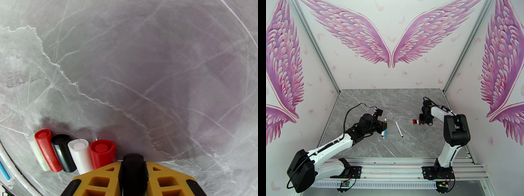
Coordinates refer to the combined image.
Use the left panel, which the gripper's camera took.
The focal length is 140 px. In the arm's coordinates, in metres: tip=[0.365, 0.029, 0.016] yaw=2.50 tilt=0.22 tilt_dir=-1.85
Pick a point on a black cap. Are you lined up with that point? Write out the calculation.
Black cap: at (133, 161)
Where the gripper would land: (135, 166)
Offset right in the image ≈ -0.001 m
Offset up in the image ≈ 0.010 m
Image right, in the arm's axes = (cos(yaw), sin(yaw)) = (cos(2.50), sin(2.50)) = (-0.801, 0.598)
Image up, in the arm's axes = (-sin(yaw), cos(yaw)) = (-0.598, -0.801)
Move = offset right × image right + offset up × image up = -0.001 × (-0.801, 0.598) + 0.010 × (-0.598, -0.801) = (-0.005, -0.009) m
Target = tip + move = (0.365, 0.029) + (-0.005, -0.009) = (0.360, 0.020) m
Distance to move = √((-0.005)² + (-0.009)²) = 0.010 m
Lined up (within 0.02 m)? 0.010 < 0.02, so yes
